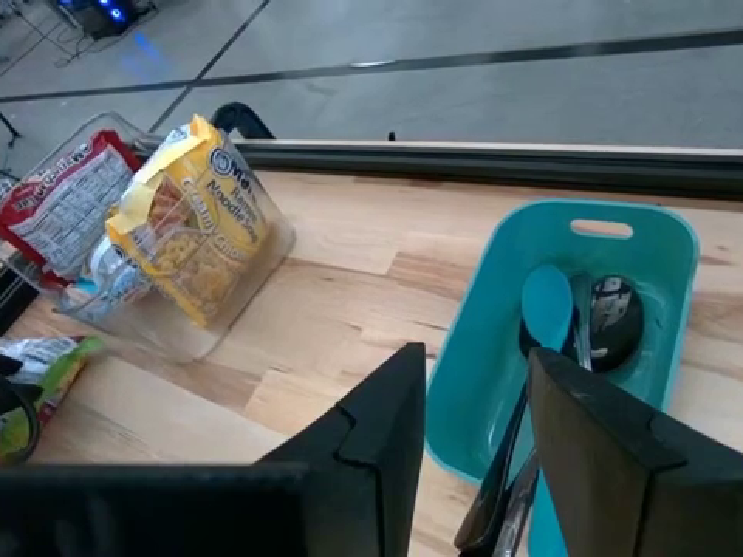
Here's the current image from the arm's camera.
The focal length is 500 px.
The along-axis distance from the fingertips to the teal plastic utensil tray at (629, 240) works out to 16.9 centimetres.
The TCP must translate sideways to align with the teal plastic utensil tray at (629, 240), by 9.7 centimetres to the right.
